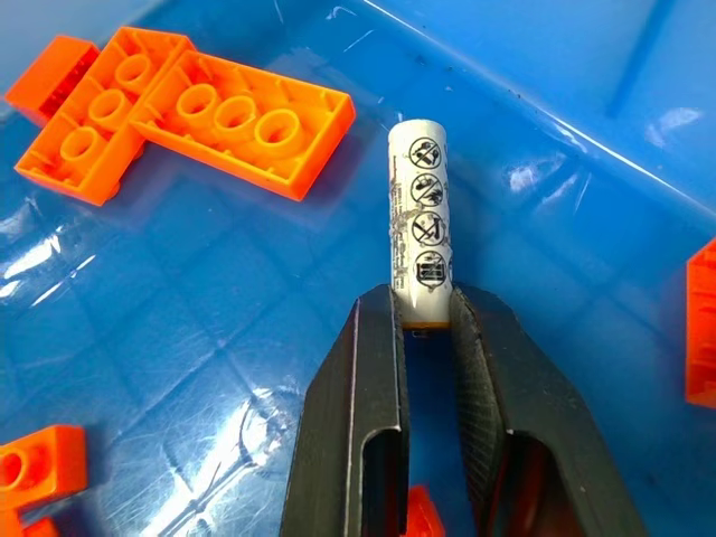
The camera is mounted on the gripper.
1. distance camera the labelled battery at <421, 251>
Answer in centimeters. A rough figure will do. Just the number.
10
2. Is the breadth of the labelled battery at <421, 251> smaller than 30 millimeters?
yes
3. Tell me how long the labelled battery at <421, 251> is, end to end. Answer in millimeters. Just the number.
49
